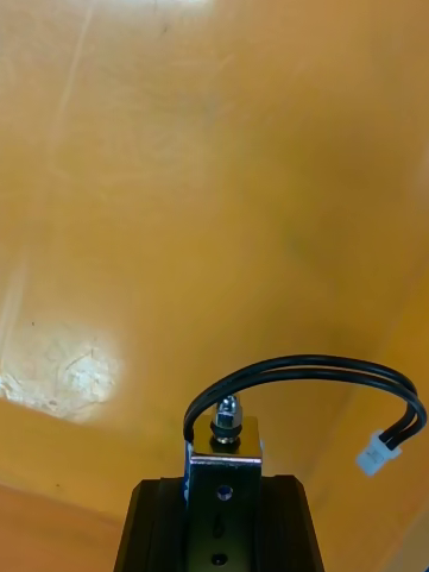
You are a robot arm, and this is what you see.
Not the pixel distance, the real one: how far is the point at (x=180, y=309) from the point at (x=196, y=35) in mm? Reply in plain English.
The distance is about 103mm.
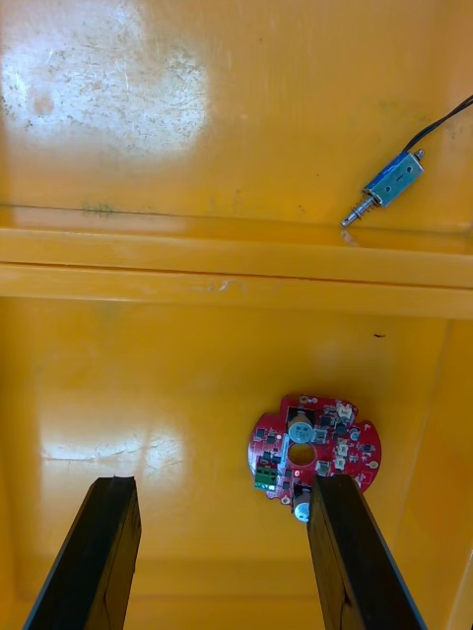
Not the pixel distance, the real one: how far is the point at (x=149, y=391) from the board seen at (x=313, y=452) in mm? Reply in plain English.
The distance is about 120mm.
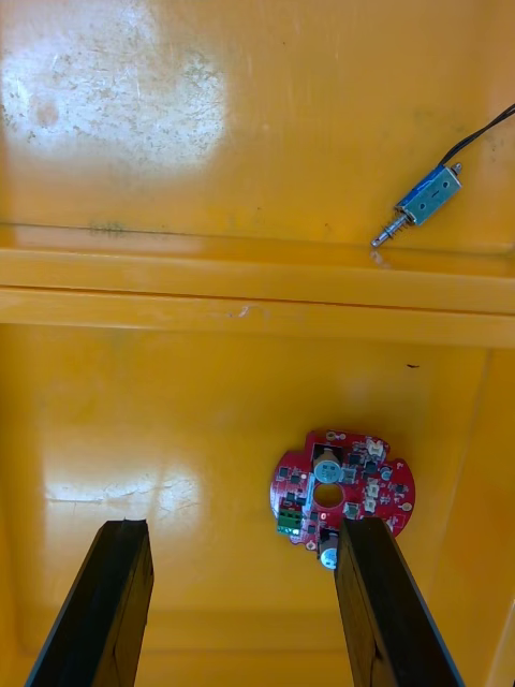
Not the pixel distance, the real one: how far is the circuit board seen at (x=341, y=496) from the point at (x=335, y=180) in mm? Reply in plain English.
The distance is about 187mm.
